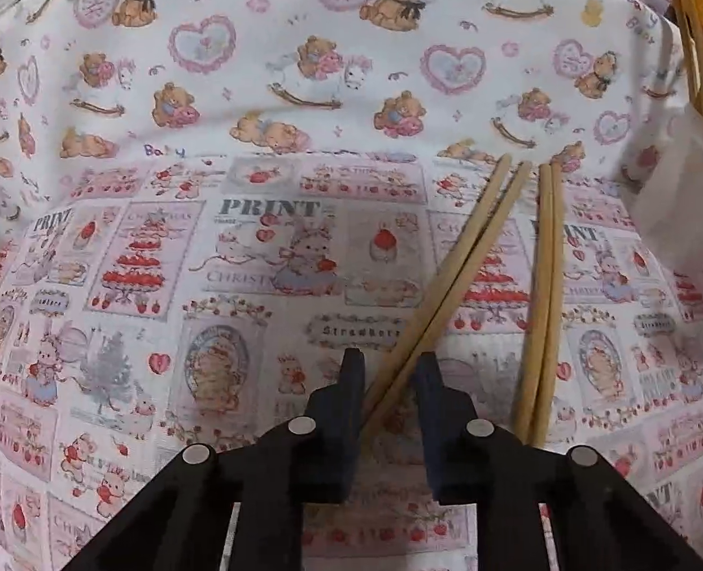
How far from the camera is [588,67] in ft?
0.461

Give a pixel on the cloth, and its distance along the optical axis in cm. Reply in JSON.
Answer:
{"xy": [161, 234], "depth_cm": 16.4}

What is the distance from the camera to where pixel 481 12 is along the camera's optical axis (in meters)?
0.123

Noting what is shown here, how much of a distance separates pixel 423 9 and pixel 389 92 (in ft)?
0.173

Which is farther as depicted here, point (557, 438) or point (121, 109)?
point (121, 109)

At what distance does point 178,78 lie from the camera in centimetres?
14.6

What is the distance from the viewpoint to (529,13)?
11.9cm

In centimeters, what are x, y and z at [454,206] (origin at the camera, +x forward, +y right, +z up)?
(18.5, 5.7, 4.4)

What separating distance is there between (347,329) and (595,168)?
0.759 ft

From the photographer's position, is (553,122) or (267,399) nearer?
(267,399)

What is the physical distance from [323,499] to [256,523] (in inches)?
0.74

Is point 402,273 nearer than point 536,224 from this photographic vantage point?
Yes

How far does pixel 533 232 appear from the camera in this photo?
0.179 m

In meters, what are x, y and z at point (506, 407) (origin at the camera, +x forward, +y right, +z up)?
(0.125, 0.062, -0.051)

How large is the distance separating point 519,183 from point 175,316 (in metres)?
0.213

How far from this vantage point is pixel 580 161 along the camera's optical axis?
20.5cm

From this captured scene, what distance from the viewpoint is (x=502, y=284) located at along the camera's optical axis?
0.519 ft

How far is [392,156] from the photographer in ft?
0.674
